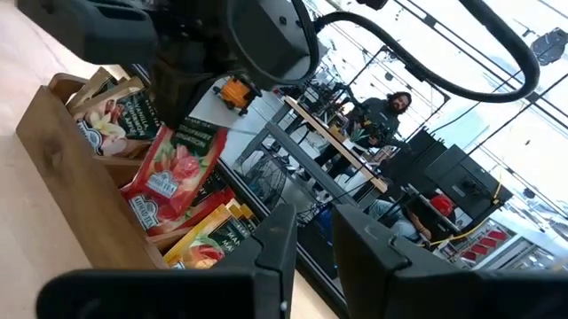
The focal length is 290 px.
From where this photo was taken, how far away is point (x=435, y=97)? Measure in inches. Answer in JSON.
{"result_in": 123.8}
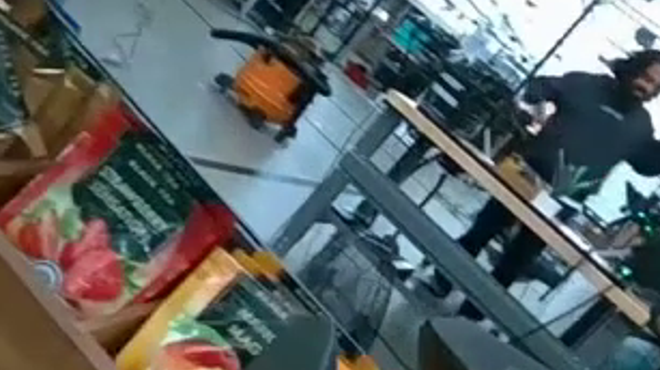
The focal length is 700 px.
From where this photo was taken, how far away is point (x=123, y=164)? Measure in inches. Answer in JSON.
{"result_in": 9.4}
